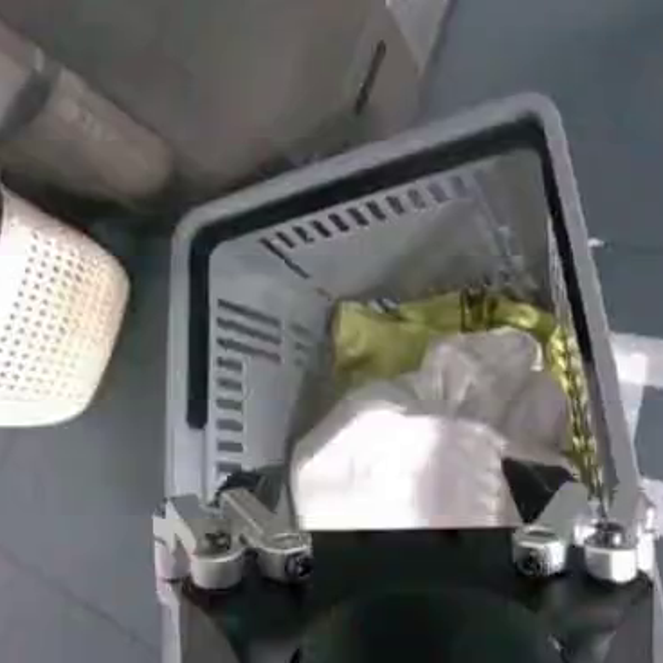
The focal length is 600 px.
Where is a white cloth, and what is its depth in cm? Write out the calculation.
Pixel: (397, 463)
Edges: (311, 432), (566, 426)
Apparent size = √((566 - 311)² + (432 - 426)²) = 255 px
Real size ≈ 17.7 cm
Depth = focal length · real size / apparent size = 600 · 17.7 / 255 = 41.6 cm
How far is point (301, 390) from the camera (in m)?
0.489
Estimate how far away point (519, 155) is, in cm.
33.2
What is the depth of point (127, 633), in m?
0.590
